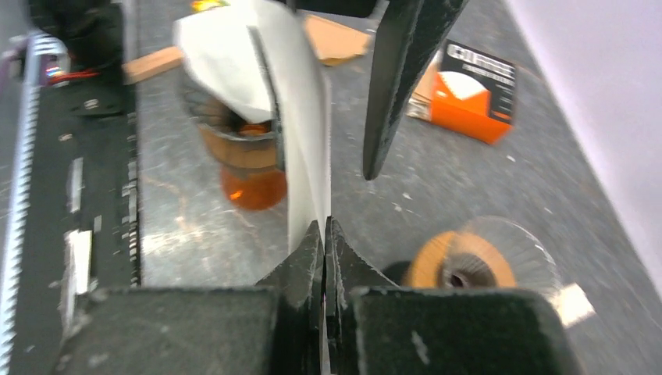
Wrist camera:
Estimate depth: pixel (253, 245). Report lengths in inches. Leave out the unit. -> 16.6
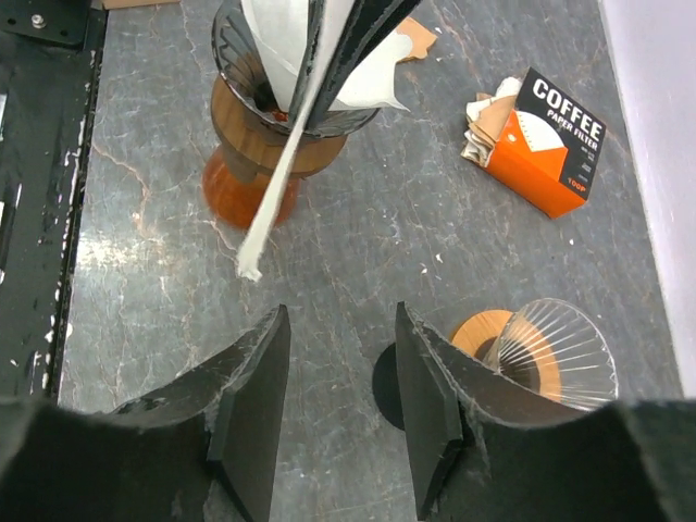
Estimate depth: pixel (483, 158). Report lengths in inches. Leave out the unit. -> 21.8
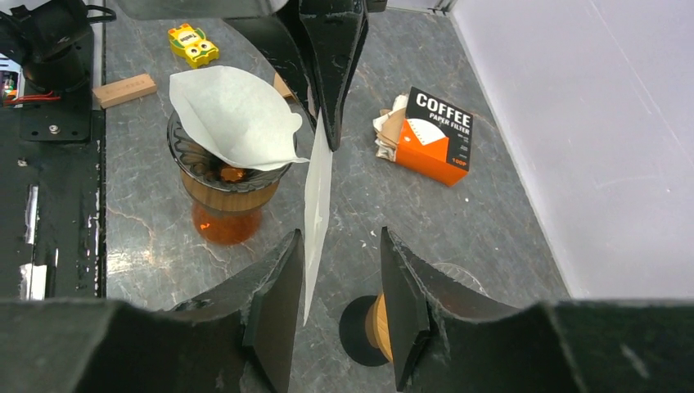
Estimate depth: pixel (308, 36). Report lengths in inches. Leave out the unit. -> 5.9
